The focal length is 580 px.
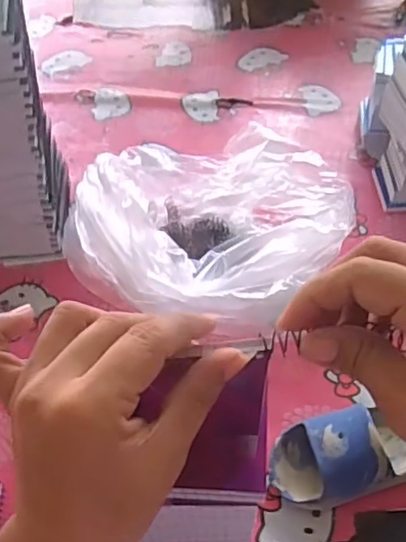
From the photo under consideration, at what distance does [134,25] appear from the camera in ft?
3.675

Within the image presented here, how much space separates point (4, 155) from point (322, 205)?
35.2 centimetres

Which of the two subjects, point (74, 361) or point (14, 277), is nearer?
point (74, 361)

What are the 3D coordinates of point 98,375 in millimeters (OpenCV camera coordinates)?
(-39, 39, 213)

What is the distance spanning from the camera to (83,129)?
914 millimetres

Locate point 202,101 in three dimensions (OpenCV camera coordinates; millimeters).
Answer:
(-1, -250, 966)

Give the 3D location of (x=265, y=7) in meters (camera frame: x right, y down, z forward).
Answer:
(0.111, -0.451, 1.150)

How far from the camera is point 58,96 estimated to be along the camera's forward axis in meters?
0.978

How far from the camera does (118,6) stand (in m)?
1.164

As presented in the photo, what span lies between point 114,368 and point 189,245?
21.08 inches

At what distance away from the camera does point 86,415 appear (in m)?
0.204

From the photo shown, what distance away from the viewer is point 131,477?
8.36 inches

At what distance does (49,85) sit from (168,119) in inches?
8.31

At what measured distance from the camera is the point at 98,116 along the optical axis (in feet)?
3.085

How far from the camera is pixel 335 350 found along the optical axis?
0.243m

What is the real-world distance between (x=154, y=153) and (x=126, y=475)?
57.6 centimetres

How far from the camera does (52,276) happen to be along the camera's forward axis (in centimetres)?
72.6

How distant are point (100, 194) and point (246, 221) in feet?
0.625

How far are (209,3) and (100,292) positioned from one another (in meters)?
0.688
